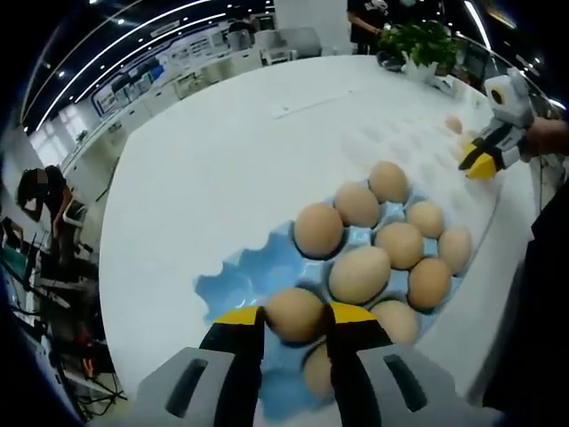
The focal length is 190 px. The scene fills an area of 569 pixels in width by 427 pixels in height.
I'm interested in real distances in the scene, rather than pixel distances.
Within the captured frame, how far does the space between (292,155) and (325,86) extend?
0.345m

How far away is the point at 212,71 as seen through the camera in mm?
2315

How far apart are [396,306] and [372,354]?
7.0cm

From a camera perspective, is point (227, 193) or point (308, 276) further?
point (227, 193)

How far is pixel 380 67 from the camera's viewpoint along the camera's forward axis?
63.2 centimetres

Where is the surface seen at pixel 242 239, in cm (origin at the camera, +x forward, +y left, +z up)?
(20.4, 5.4, -2.5)

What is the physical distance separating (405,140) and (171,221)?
0.366 m

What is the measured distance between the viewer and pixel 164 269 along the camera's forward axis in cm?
19.4

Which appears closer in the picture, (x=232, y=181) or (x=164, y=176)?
(x=232, y=181)

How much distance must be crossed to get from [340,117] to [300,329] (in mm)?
362

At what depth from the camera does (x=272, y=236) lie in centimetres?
16.2

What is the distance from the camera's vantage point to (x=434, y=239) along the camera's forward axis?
5.23 inches

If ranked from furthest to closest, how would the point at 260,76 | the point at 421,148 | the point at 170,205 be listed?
the point at 260,76 > the point at 170,205 > the point at 421,148

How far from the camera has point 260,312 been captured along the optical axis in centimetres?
9.8

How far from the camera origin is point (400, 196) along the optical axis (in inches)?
6.45

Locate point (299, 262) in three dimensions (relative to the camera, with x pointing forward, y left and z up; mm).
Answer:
(148, -7, -37)

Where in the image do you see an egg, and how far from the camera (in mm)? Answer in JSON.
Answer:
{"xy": [294, 312], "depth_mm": 93}

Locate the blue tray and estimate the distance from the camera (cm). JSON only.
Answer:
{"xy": [232, 276], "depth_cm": 15.3}

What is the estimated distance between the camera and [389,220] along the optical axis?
15.3 centimetres
